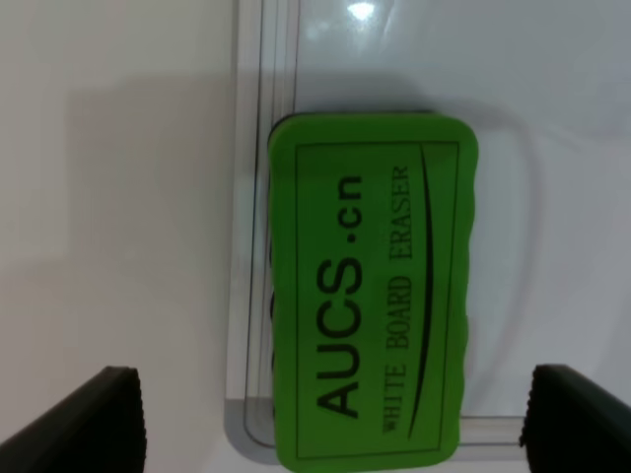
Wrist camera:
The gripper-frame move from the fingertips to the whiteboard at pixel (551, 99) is 65 mm to the right, 45 mm up and 77 mm forward.
